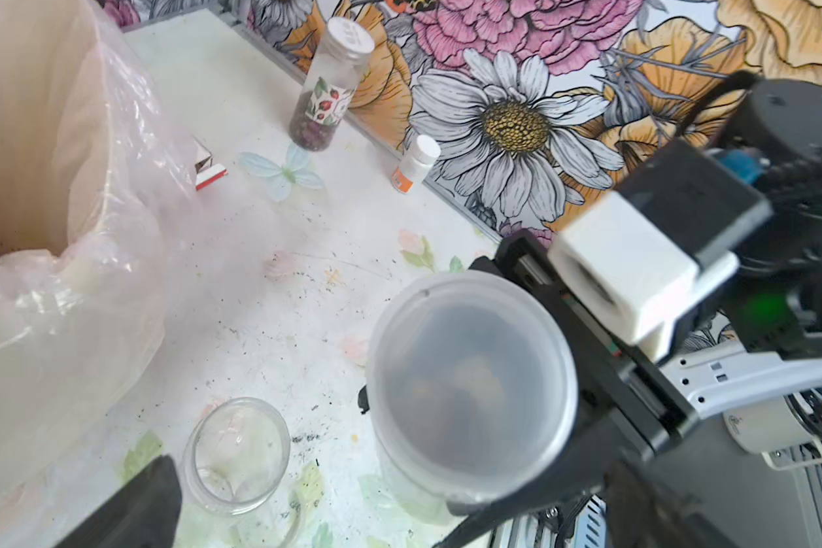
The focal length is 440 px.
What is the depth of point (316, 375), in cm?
46.2
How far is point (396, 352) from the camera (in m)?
0.119
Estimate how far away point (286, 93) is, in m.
0.691
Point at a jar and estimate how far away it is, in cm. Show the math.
Position in the image: (341, 59)
Edges: (307, 149), (356, 22)
Apparent size = sqrt((356 - 307)^2 + (149 - 22)^2) = 136 px
Physical size: about 17.5 cm
Depth = focal length * physical size / apparent size = 440 * 17.5 / 136 = 56.6 cm
